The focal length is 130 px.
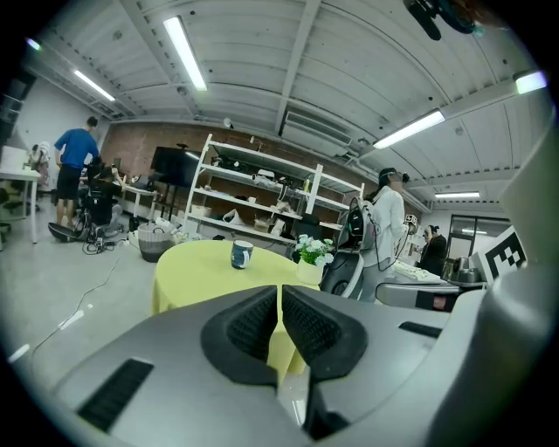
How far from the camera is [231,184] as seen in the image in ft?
9.439

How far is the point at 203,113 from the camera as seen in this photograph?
2743 millimetres

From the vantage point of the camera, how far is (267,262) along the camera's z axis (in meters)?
0.668

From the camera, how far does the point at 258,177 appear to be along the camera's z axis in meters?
2.198

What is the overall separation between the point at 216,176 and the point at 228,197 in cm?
102.8

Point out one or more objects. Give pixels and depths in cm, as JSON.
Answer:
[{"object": "cup", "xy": [241, 254], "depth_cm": 47.1}]

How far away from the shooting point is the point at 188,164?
234.4cm

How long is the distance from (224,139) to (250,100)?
1.096 metres

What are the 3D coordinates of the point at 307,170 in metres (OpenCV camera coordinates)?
(0.536, -0.983, 2.437)

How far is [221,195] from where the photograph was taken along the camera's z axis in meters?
2.185

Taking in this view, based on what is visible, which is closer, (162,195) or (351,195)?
(162,195)

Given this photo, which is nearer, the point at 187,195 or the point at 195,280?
the point at 195,280

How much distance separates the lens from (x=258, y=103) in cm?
224.9

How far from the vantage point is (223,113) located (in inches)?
107.10

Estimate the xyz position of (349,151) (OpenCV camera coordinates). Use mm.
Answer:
(1706, -1697, 2769)

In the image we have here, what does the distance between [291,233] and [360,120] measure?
2.825m

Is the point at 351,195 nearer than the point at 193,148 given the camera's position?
No

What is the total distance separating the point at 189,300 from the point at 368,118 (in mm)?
3269
